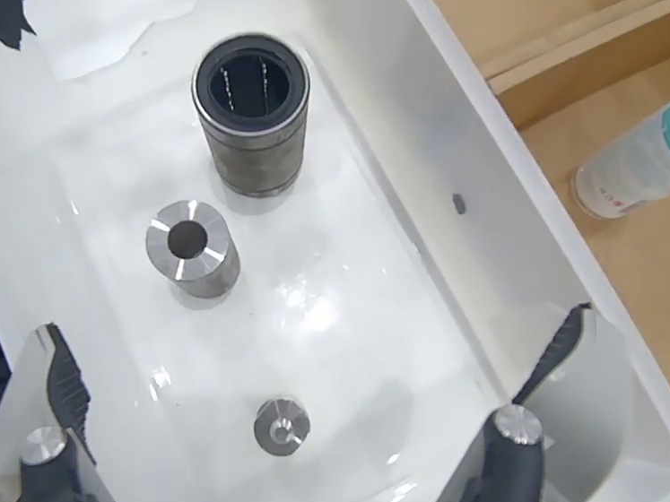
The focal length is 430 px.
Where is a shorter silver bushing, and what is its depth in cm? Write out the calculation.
Pixel: (192, 250)
Endpoints: (170, 279), (221, 216)
Size in pixels = sqrt((221 - 170)**2 + (279 - 216)**2) = 81 px
Real size ~ 3.6 cm
Distance from the camera = focal length * real size / size in pixels = 430 * 3.6 / 81 = 19.1 cm
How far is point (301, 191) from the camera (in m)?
0.250
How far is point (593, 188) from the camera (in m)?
0.229
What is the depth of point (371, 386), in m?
0.234
